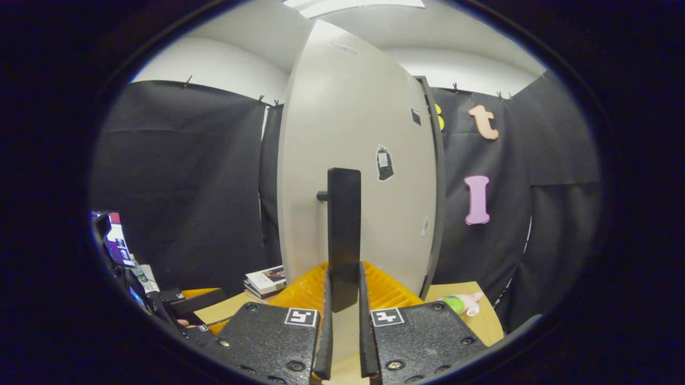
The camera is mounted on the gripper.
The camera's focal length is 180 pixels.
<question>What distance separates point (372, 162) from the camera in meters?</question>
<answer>In camera coordinates, point (372, 162) has a depth of 0.210m.</answer>
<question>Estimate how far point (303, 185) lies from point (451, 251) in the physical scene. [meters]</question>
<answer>As the crow flies, point (451, 251) to point (303, 185) is 1.011m.</answer>
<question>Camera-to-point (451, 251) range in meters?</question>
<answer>Point (451, 251) lies at roughly 0.813m from the camera.</answer>
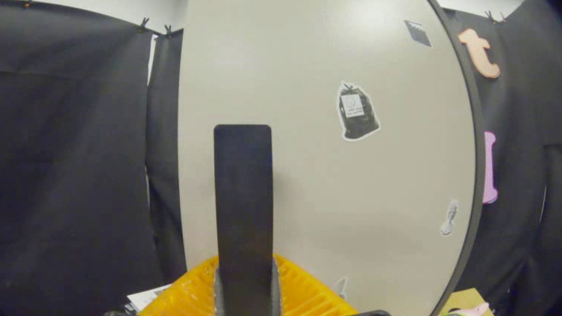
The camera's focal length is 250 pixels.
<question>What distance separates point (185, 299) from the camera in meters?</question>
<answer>In camera coordinates, point (185, 299) has a depth of 0.083m.</answer>
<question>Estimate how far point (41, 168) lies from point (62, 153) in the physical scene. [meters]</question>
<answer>As the crow flies, point (62, 153) to point (41, 168) is 0.103m.</answer>
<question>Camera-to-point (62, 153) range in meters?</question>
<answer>Point (62, 153) lies at roughly 0.558m from the camera.</answer>
